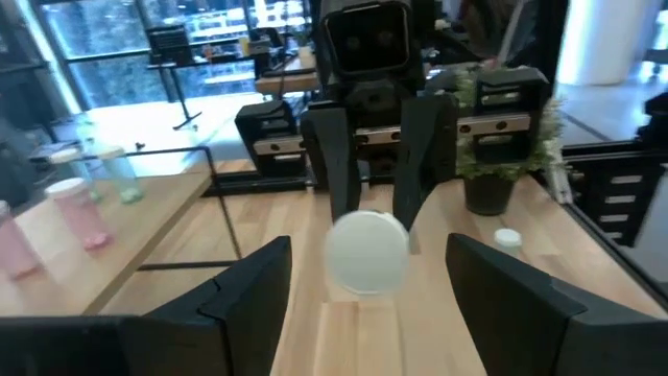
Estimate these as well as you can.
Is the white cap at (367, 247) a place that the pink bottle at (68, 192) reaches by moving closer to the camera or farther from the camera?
closer
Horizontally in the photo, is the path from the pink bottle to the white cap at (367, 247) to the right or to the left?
right
